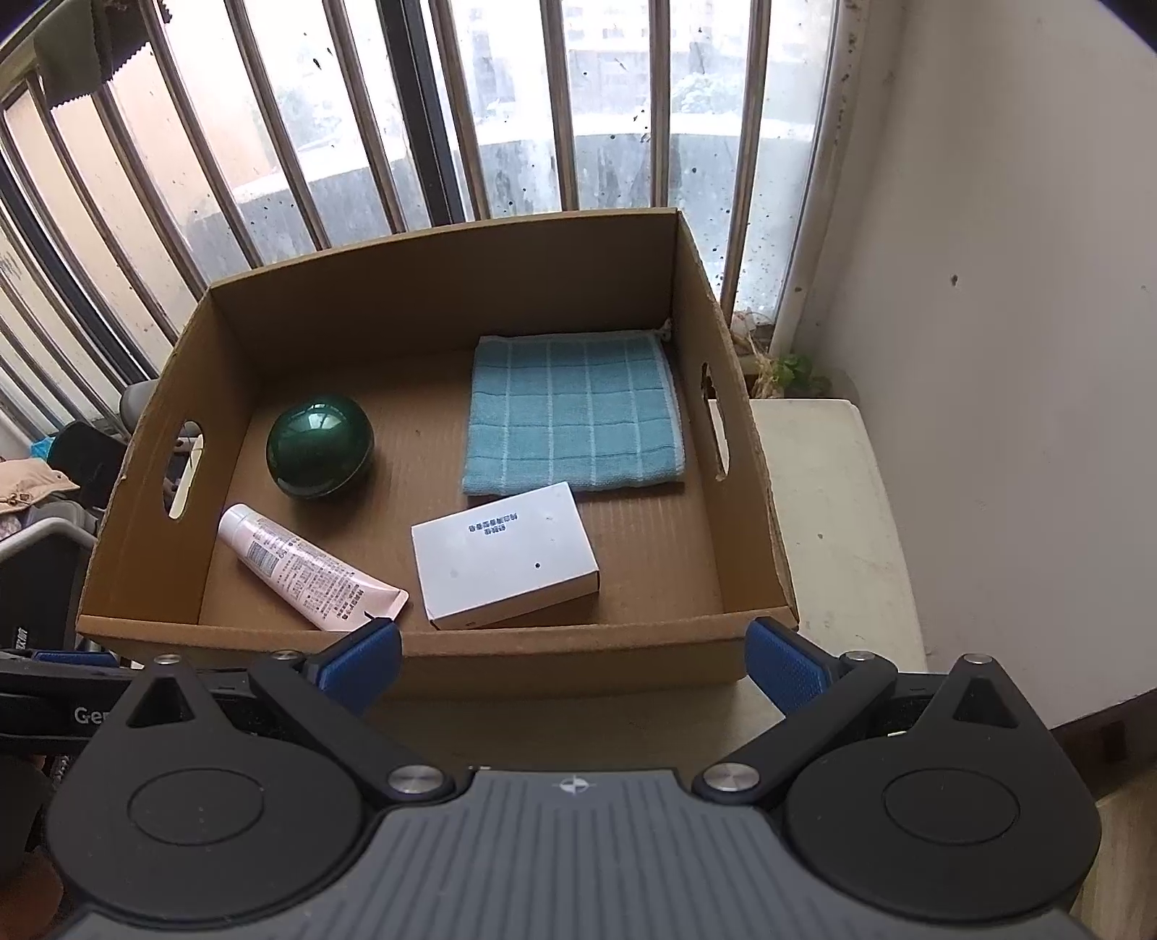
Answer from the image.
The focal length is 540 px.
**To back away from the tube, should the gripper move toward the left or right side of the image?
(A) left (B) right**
(B) right

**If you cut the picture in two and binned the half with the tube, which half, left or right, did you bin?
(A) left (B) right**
(A) left

